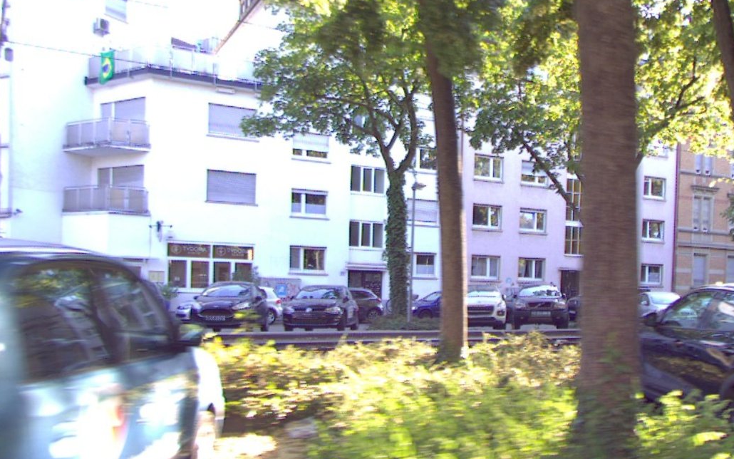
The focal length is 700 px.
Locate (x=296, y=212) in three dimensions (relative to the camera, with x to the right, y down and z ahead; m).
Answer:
(-3.46, -0.76, 35.35)

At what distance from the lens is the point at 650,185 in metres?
47.6

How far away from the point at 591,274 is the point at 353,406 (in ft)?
9.47

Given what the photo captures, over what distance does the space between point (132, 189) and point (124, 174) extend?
4.90 feet

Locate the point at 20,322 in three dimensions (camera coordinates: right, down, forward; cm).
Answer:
(-139, 36, 286)

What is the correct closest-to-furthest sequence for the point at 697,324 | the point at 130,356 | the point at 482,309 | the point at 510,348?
the point at 130,356 < the point at 697,324 < the point at 510,348 < the point at 482,309

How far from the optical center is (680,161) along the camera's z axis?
4642 cm

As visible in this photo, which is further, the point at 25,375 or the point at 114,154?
the point at 114,154

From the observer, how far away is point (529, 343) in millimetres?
11629

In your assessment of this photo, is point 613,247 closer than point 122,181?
Yes

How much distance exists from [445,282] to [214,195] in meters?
26.4

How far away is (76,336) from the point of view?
3.20 m

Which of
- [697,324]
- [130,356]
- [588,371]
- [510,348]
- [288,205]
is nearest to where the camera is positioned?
[588,371]

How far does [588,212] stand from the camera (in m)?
3.34

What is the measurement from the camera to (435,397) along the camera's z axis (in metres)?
4.65

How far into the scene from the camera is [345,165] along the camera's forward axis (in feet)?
120

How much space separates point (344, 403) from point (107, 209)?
2828cm

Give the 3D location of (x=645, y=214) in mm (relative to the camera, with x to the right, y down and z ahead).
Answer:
(18201, -976, 45245)

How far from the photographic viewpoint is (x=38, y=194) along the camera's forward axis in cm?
3269

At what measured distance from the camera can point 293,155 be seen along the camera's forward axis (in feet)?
116

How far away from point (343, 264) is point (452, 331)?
27589 millimetres

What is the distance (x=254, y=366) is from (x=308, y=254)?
108ft

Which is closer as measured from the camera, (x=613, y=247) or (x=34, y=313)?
(x=34, y=313)
